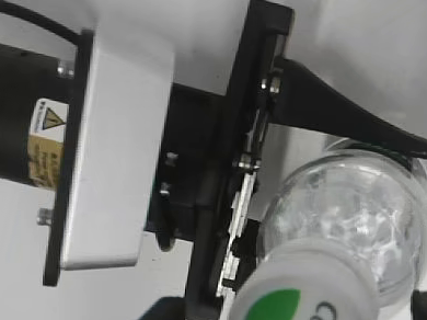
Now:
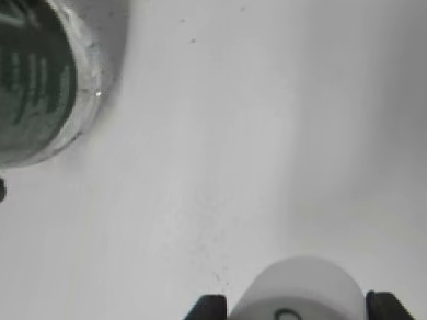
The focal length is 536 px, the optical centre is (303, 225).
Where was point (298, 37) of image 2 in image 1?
out of view
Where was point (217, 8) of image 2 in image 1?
out of view
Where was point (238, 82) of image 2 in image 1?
out of view
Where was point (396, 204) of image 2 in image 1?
out of view
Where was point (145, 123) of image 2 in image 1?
out of view
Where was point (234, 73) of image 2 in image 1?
out of view
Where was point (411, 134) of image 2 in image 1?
out of view
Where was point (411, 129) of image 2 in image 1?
out of view
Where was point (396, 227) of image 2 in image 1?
out of view
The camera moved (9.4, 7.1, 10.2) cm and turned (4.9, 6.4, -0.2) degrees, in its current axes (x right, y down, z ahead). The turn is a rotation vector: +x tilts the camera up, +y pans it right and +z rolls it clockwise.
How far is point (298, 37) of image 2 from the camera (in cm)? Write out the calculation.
Match in image 1: out of view, so can't triangulate
Estimated depth ≈ 17.3 cm
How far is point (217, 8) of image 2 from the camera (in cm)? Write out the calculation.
Match in image 1: out of view, so can't triangulate
Estimated depth ≈ 17.5 cm
